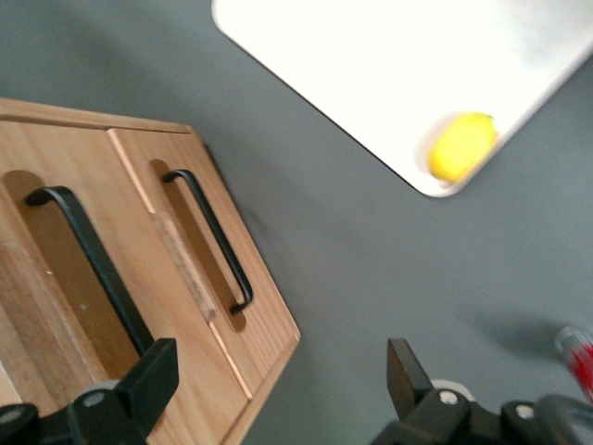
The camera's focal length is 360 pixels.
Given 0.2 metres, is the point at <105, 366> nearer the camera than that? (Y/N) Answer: N
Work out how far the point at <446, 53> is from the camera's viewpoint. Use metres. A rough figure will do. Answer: 0.40 metres
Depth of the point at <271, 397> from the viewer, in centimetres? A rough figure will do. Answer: 57 centimetres
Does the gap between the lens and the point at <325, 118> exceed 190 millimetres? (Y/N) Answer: Y
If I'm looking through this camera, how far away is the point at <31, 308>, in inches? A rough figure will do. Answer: 9 inches
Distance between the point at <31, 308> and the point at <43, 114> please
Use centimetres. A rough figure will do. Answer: 17 centimetres
